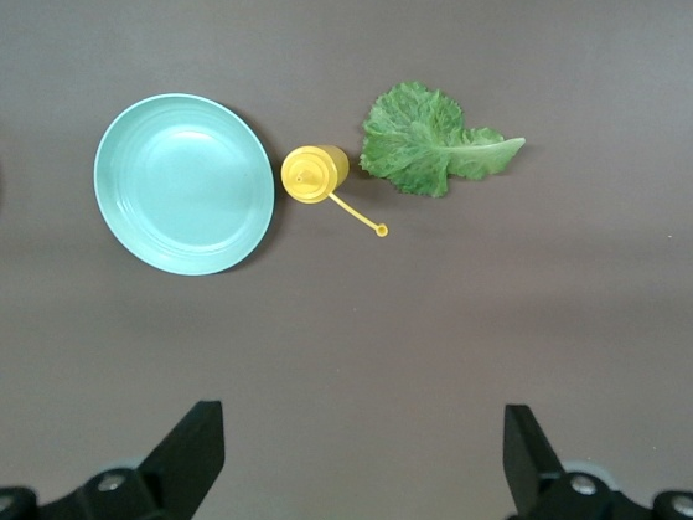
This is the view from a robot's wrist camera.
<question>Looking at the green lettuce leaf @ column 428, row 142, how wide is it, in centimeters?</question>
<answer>about 14.2cm</answer>
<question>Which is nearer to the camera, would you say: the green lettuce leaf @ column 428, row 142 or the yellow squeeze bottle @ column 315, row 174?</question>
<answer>the yellow squeeze bottle</answer>
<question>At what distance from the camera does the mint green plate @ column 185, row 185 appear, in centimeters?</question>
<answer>about 54.2cm</answer>
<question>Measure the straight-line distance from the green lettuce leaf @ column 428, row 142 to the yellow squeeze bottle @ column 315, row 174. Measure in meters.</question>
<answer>about 0.166m</answer>
